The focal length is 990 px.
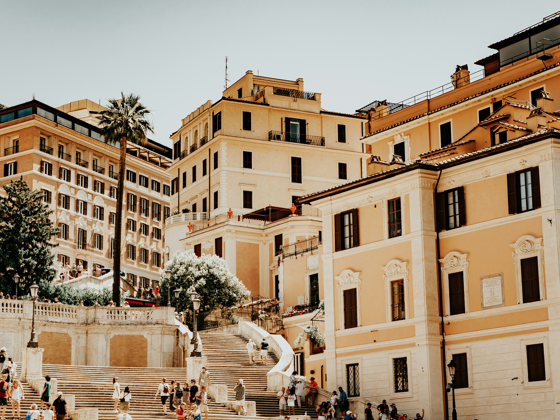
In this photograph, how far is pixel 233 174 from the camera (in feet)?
238

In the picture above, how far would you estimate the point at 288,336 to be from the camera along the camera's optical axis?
55354mm

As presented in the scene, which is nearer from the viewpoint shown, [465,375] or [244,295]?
[465,375]

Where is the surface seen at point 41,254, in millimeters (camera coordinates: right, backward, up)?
(-15044, -62335, -2831)

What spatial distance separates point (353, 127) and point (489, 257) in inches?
1600

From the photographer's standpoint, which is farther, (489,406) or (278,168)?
(278,168)

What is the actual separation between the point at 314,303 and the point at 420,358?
19.1 metres

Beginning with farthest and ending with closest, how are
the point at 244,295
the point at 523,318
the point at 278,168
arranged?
the point at 278,168 > the point at 244,295 > the point at 523,318

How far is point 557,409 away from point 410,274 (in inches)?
335

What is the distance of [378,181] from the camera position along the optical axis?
43.2 m

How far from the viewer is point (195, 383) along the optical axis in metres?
39.5

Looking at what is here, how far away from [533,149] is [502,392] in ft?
30.6

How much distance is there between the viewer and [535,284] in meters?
37.6

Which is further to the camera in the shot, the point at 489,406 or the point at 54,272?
the point at 54,272

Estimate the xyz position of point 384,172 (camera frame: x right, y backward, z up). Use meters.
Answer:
(4.49, -43.01, 1.60)

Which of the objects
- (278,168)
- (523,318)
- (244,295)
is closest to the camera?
(523,318)

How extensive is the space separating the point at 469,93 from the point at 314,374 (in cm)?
1659

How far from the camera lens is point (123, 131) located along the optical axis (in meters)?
63.7

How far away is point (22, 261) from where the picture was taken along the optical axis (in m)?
61.0

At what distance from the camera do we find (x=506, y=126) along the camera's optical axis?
4186 centimetres

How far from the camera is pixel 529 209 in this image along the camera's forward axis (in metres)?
38.3

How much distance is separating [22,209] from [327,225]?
25.1 m

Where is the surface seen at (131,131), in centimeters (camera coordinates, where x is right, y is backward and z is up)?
(-954, -6385, 502)
